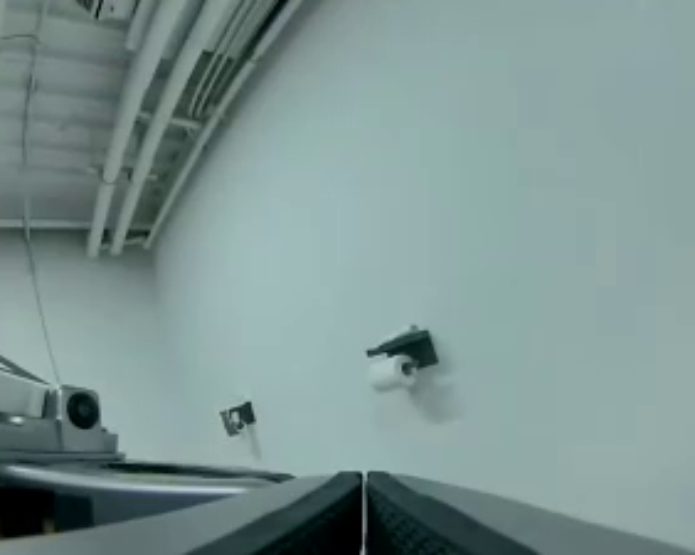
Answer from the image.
Query: Depth reading at the point at (617,250)?
A: 4.4 ft B: 2.2 ft
Result: B
Query: What distance separates the point at (235,376) from the camera?
A: 1.4 ft B: 2.9 ft C: 6.0 ft
Result: C
Query: Give an estimate of the distance between the point at (178,336) and the point at (338,122).
A: 13.5 ft B: 9.2 ft C: 6.2 ft D: 20.0 ft
Result: C
Query: How far away from the viewer does the point at (178,336) sit?
A: 8.0 ft B: 30.4 ft C: 15.6 ft
Result: A
Query: How far does the point at (225,437) lie from the point of view of this shot?
A: 12.2 ft B: 6.5 ft
Result: B
Query: From the camera, how far is the point at (338,122)?
A: 4.1 ft B: 11.4 ft C: 6.8 ft
Result: A
Query: Would you say the point at (188,176) lies more than 3.7 ft from where the camera is?
A: No B: Yes
Result: B
